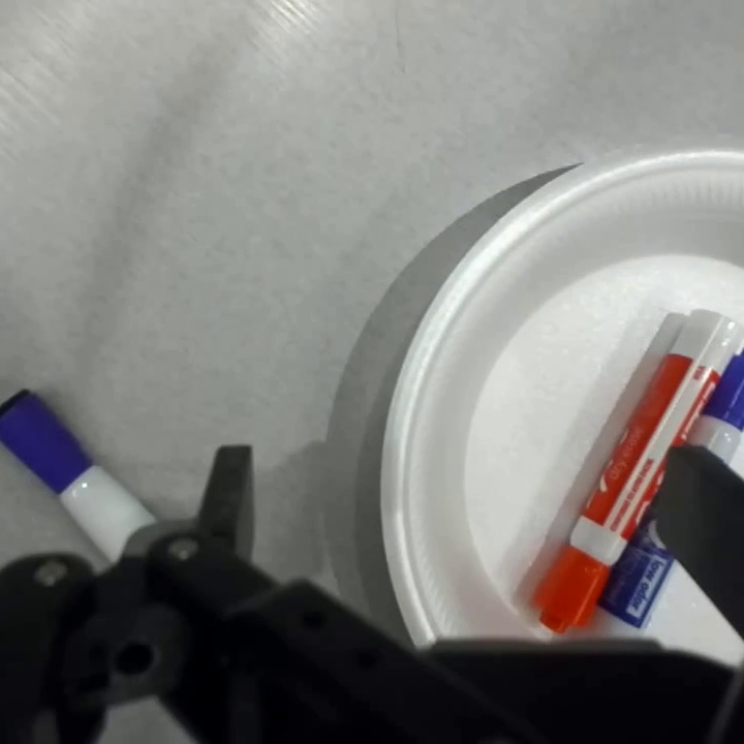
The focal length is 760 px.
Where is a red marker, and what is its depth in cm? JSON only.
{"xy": [640, 460], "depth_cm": 25.4}
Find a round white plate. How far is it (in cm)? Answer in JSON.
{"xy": [412, 413], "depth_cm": 23.7}
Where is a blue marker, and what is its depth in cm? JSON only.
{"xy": [722, 424], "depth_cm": 25.8}
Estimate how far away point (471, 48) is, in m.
0.257
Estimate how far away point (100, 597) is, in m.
0.111
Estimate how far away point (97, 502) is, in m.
0.237
